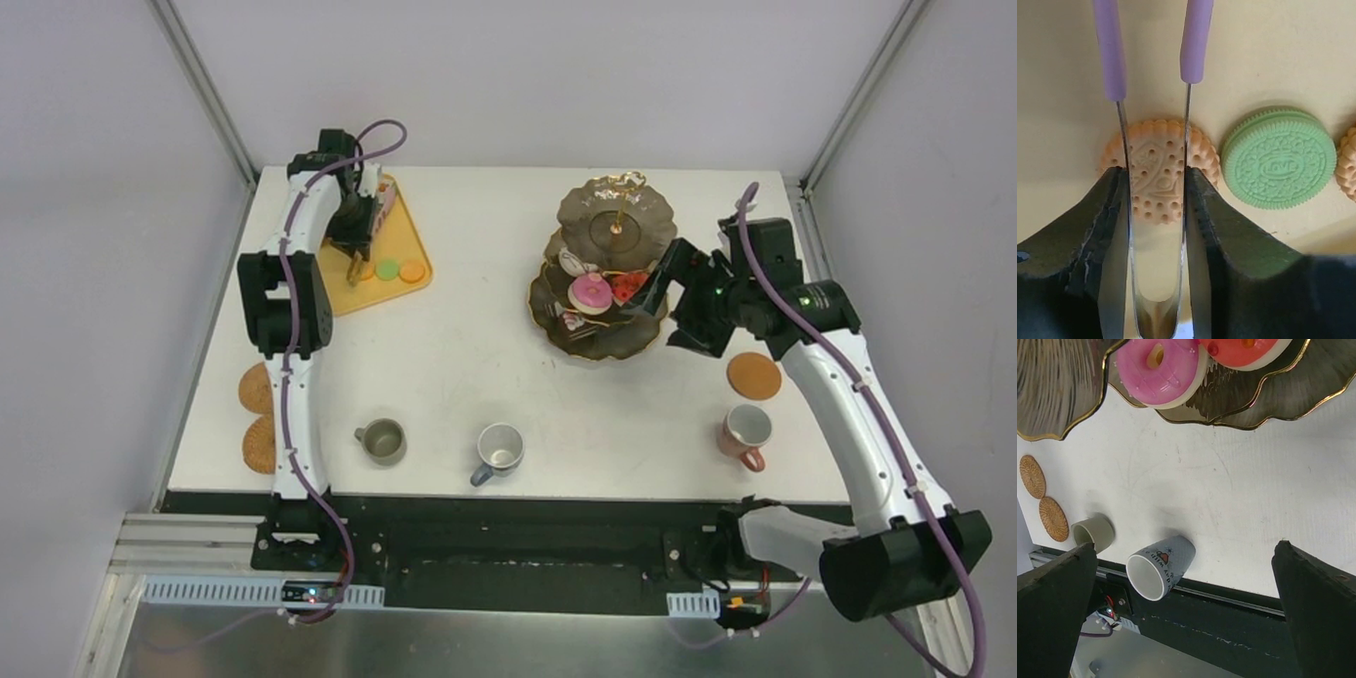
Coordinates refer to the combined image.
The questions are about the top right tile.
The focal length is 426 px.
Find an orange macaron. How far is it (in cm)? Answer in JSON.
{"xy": [1156, 160], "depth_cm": 16.2}
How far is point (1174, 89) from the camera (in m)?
0.157
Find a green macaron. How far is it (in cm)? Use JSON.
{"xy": [1279, 157], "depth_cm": 16.4}
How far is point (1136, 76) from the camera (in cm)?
15.5
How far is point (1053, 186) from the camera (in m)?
0.183
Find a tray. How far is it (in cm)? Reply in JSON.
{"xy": [1349, 4], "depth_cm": 14.0}
